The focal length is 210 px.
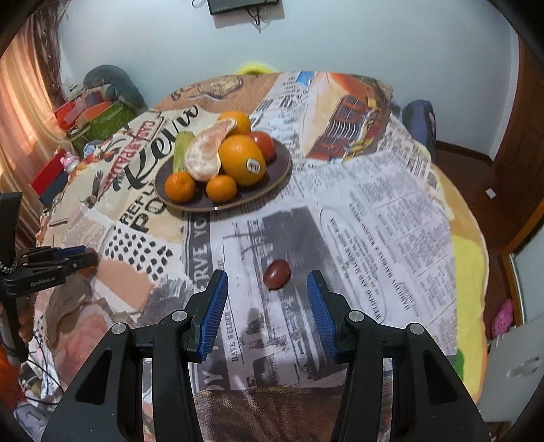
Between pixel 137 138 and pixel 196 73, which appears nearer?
pixel 137 138

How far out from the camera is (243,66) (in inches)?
40.73

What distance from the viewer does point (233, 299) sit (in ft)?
0.58

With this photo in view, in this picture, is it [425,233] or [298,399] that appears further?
[425,233]

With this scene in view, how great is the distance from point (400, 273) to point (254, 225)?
15.7 cm

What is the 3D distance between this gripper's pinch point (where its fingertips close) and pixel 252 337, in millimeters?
60

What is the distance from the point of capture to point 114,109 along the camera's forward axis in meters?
1.07

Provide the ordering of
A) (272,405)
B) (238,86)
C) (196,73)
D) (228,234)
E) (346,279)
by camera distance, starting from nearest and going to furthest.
1. (272,405)
2. (346,279)
3. (228,234)
4. (238,86)
5. (196,73)

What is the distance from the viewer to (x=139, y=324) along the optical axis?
15.4 centimetres

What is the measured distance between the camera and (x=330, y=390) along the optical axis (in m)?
0.12

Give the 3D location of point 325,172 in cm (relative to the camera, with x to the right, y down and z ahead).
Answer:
(7.7, -6.9, 26.1)

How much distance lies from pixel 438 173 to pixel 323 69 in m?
1.14

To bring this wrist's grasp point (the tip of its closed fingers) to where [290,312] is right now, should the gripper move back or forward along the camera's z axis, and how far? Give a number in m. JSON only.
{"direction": "forward", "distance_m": 0.034}

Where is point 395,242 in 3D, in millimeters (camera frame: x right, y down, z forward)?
(133, 17, 187)

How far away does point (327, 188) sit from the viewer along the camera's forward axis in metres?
0.24

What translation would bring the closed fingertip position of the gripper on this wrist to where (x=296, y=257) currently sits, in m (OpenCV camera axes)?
(0.028, -0.006, 0.066)

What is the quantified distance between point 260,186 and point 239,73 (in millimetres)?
1218

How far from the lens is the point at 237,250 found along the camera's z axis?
0.673 feet

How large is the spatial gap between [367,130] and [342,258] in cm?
26.4

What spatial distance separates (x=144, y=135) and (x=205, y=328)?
0.51 meters

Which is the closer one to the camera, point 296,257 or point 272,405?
point 272,405

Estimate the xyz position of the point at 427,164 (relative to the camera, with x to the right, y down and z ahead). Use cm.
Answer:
(25.3, -9.5, 24.8)

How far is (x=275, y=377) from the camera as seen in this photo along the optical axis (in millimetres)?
130

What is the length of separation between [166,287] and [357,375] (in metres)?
0.18

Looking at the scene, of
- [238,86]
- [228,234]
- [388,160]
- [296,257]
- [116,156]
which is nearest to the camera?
[296,257]

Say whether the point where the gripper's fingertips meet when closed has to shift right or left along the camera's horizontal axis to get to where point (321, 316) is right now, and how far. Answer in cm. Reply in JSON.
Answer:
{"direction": "right", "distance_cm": 2.4}

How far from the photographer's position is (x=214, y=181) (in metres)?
0.22
